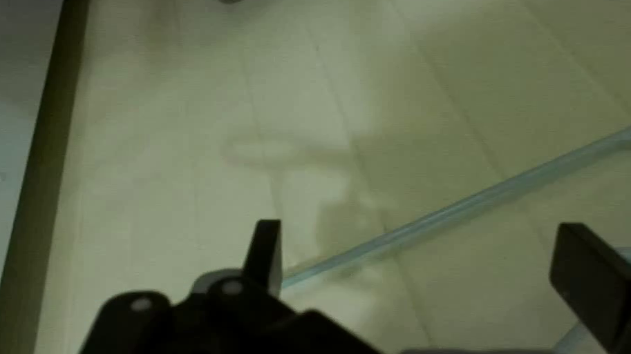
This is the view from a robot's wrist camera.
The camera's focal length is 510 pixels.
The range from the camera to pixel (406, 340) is 31.7 centimeters.
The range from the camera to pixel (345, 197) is 39.8 centimeters.
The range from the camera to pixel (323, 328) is 9.4 centimeters.
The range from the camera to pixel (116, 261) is 52.6 centimeters.
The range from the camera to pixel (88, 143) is 68.9 centimeters.
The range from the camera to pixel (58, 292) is 55.5 centimeters.
